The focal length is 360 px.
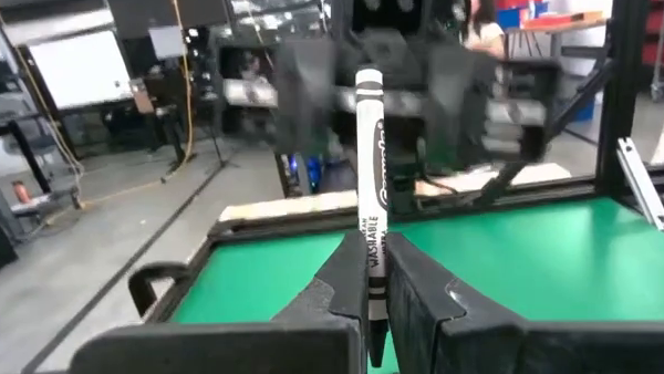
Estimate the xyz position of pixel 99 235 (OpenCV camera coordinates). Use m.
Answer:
(-1.815, 0.376, 2.825)

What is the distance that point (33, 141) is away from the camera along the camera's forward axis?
11.424 ft

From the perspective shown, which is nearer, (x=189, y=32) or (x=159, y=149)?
(x=189, y=32)

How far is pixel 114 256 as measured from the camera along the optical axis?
96.53 inches

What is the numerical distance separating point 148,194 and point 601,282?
3.81 meters

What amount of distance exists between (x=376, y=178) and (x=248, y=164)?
4094 millimetres

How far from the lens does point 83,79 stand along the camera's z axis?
12.534 ft

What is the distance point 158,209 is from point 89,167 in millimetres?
2356

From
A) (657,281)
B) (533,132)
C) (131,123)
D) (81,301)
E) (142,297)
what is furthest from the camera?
(131,123)

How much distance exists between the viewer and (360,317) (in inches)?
2.39

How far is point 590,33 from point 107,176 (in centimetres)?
544.9

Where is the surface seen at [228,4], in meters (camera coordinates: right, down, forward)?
(-1.122, -1.976, 3.905)

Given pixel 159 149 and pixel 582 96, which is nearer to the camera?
pixel 582 96

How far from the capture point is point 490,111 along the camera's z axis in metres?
0.21

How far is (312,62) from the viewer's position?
0.20 meters

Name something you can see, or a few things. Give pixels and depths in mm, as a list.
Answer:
- white crayon (370, 185): 115 mm

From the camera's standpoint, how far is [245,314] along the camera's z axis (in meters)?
0.49

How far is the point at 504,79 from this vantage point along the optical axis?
0.689 feet
